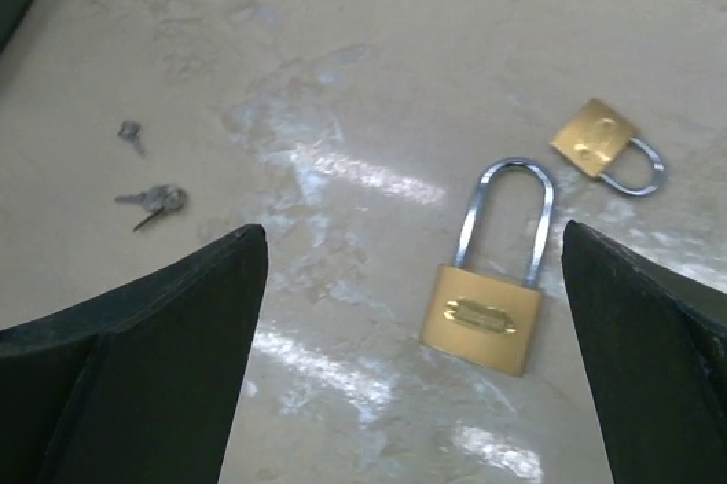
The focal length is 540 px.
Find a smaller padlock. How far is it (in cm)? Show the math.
Position in the image: (597, 134)
Endpoints: (573, 119), (657, 188)
Size in the image = √((657 - 573)² + (188 - 119)²) = 109 px
Real size ≈ 5.7 cm
Distance = focal length × real size / size in the image = 540 × 5.7 / 109 = 28.2 cm
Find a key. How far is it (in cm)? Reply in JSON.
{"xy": [129, 129], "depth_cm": 40.1}
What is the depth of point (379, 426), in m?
0.30
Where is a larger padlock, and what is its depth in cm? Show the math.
Position in the image: (481, 318)
Endpoints: (470, 360), (525, 159)
Size in the image = √((525 - 470)² + (360 - 159)²) = 208 px
Real size ≈ 11.5 cm
Distance = focal length × real size / size in the image = 540 × 11.5 / 208 = 29.9 cm
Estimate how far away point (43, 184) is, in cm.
41.8
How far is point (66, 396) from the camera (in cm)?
6.5
